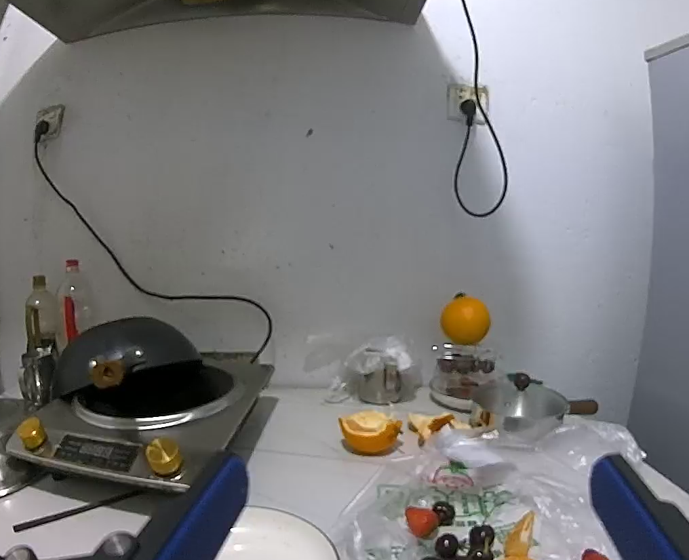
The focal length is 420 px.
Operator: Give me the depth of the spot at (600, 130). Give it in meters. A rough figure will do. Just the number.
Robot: 0.86
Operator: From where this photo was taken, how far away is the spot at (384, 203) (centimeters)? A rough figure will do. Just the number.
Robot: 85
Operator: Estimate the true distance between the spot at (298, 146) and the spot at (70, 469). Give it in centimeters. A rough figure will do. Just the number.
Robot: 71
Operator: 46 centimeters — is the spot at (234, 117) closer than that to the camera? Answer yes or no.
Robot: No.
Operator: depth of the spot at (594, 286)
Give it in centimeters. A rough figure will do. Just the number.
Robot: 89
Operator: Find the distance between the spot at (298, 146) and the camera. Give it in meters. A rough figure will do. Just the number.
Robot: 0.84
